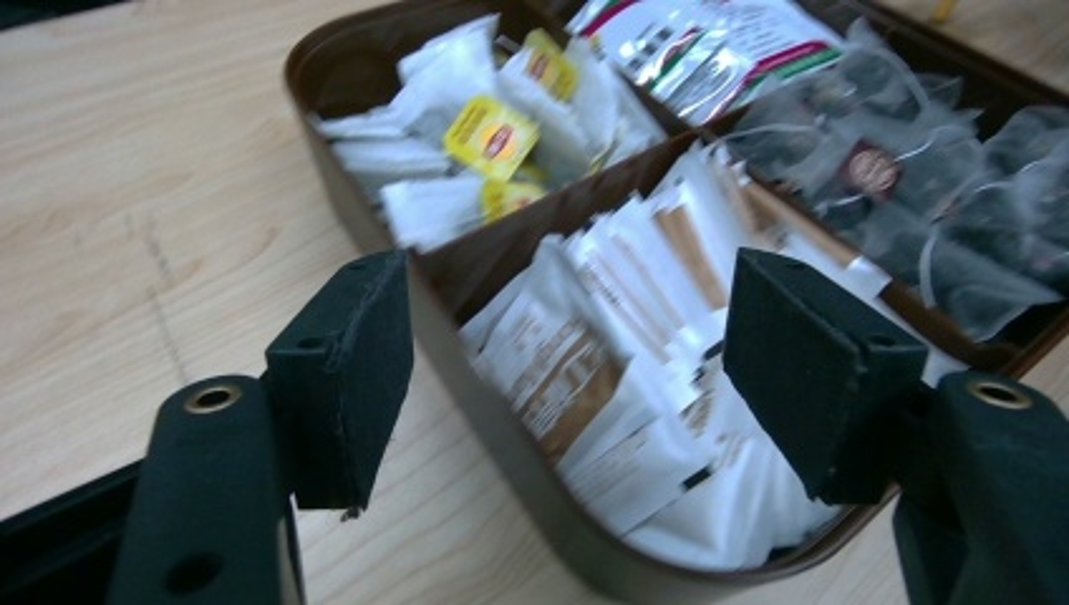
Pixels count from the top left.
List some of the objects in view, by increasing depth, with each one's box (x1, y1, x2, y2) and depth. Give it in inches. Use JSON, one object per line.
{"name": "clear plastic packet", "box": [850, 204, 1061, 340], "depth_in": 6.4}
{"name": "clear plastic packet", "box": [940, 184, 1069, 295], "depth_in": 7.3}
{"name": "clear plastic packet", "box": [381, 174, 484, 252], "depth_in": 7.5}
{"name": "clear plastic packet", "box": [724, 124, 857, 202], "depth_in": 7.7}
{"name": "clear plastic packet", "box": [893, 126, 991, 219], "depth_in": 7.8}
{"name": "yellow tea bag tag", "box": [482, 179, 547, 224], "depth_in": 7.9}
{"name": "clear plastic packet", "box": [986, 106, 1069, 176], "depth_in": 8.2}
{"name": "yellow tea bag tag", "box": [444, 96, 537, 182], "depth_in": 8.5}
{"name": "brown divided tray", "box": [285, 0, 1069, 602], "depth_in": 9.3}
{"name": "yellow tea bag tag", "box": [524, 30, 577, 101], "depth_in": 9.5}

